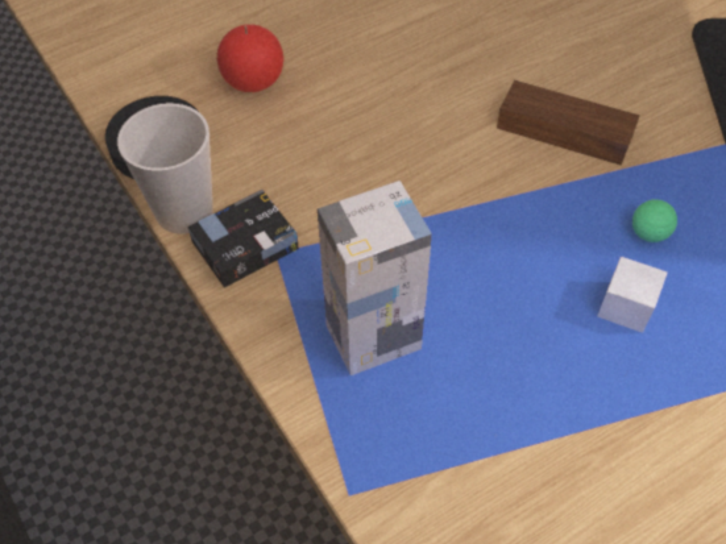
depth at the box @ (243, 237): 89.4 centimetres
est. distance the cup @ (167, 146) to point (436, 175): 28.8 centimetres
d_depth(point (447, 70), the cup @ (167, 146)): 15.2 centimetres
Distance (the box @ (243, 237), the block @ (567, 121)): 37.4 centimetres
depth reading for the block @ (567, 121): 97.9 centimetres
additional distance point (663, 41) beyond point (154, 145): 18.4 centimetres
